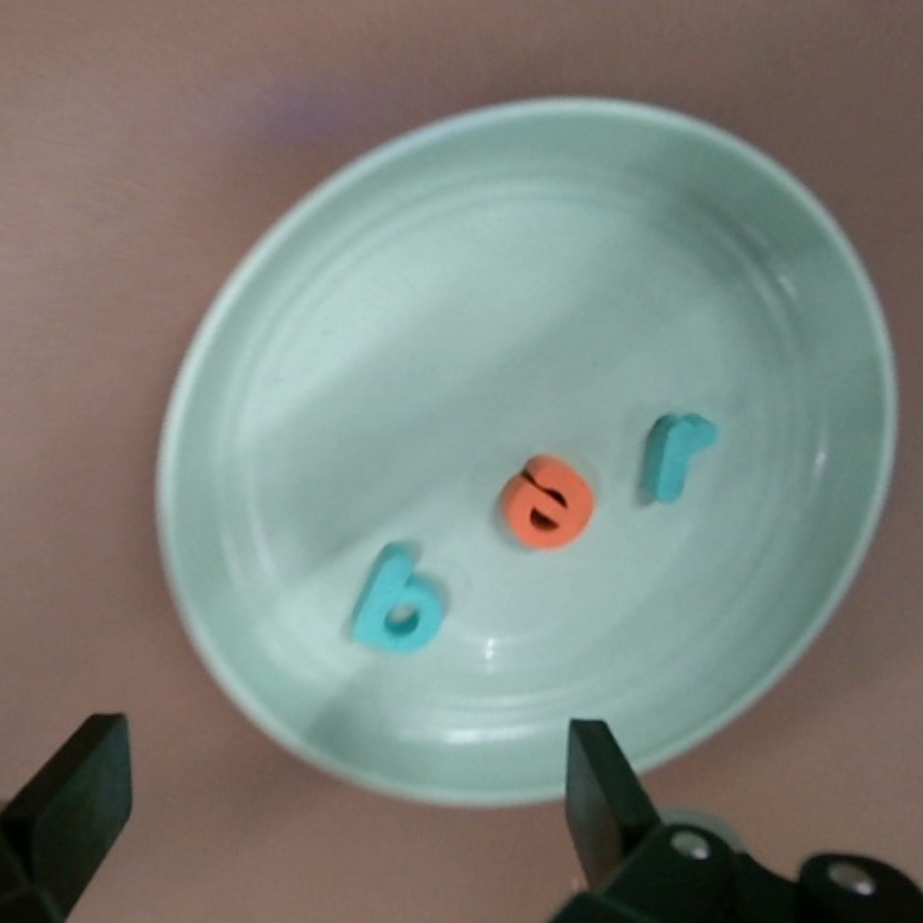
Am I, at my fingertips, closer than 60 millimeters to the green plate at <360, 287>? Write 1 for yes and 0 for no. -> 0
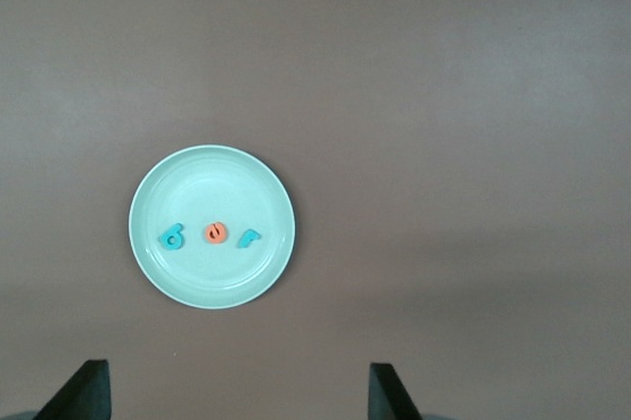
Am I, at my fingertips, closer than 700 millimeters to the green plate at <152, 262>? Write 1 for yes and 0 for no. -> 1
